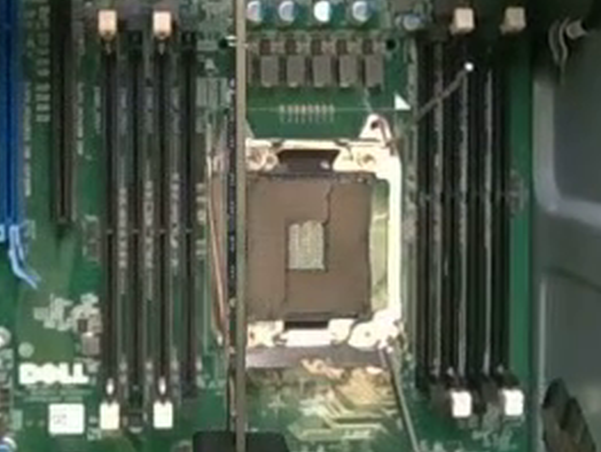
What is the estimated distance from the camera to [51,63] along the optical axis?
33.7cm

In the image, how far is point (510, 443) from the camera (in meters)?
0.396

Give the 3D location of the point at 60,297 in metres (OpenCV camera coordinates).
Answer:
(-0.095, 0.028, 0.356)

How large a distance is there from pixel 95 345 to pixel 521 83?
201 millimetres

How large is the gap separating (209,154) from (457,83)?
0.103 metres

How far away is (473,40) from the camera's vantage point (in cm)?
35.9

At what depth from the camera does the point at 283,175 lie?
364mm

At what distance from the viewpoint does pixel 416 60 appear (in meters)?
0.369

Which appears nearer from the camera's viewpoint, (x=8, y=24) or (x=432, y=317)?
(x=8, y=24)

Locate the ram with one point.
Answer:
(235, 205)

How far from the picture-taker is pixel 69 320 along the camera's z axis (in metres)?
0.358

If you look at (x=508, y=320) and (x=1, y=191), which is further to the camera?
(x=508, y=320)

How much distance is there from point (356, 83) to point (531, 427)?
15.8cm

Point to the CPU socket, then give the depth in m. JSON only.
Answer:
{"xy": [310, 237], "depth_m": 0.369}

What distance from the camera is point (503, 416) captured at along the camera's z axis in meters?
0.377

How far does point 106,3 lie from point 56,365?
146 millimetres

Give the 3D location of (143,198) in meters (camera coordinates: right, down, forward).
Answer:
(-0.062, -0.011, 0.354)

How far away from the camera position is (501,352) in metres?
0.386

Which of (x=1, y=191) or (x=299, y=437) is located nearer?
(x=1, y=191)
